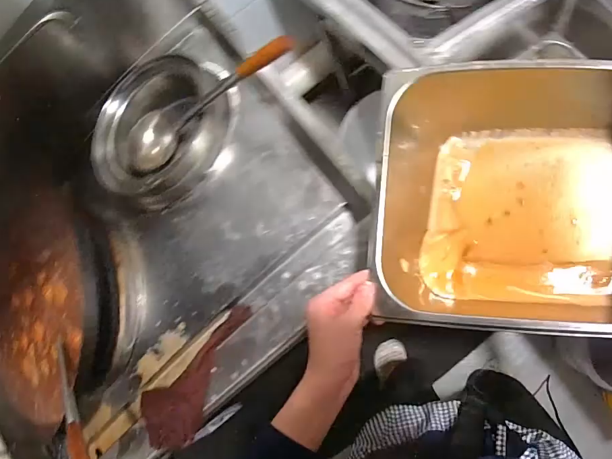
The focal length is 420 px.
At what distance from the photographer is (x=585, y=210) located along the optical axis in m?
0.414

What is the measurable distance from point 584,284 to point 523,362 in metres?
0.929

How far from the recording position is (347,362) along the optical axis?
0.354 meters

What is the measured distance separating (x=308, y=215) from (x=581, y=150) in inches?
17.71

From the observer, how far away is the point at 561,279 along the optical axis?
1.354 ft

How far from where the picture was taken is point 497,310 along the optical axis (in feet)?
1.424

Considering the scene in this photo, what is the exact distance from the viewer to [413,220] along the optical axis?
502mm

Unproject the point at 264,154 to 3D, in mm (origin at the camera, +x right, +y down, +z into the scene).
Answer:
(-82, -141, 780)

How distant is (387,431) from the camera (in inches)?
17.43

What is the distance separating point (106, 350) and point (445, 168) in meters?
0.752

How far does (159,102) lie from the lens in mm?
829

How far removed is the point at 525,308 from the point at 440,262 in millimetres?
116

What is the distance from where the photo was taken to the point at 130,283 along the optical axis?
79.6 centimetres

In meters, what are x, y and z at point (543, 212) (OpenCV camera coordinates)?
(0.283, -0.025, 0.441)

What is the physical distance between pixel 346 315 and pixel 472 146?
0.285m

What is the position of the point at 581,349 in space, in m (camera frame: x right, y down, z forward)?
(0.719, 0.317, 0.887)

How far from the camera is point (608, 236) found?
1.286 ft

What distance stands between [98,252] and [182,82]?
0.382 m
